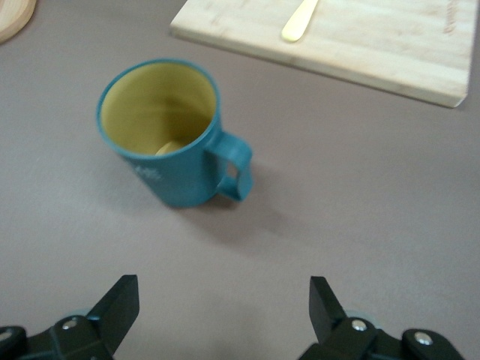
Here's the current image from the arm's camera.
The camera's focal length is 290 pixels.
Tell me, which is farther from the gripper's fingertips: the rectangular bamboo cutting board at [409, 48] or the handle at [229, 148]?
The rectangular bamboo cutting board.
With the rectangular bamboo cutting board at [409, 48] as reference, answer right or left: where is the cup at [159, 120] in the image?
Left.
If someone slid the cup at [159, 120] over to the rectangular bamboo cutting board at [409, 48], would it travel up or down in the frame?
Up.
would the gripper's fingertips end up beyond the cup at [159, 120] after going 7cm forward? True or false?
False.
